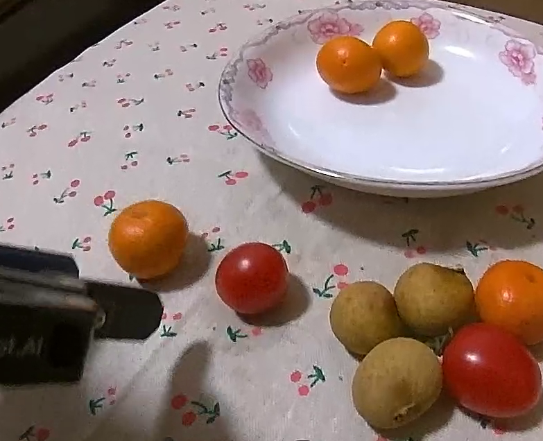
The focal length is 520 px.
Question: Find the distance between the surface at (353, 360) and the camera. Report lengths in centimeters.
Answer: 18.4 centimeters

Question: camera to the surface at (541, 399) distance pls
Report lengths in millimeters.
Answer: 161 millimeters

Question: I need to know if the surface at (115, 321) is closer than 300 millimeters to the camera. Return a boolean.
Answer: true

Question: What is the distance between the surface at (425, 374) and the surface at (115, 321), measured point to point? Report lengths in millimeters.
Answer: 99 millimeters

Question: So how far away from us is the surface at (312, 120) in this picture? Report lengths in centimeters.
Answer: 27.8 centimeters

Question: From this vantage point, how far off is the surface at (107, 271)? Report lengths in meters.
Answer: 0.234 meters

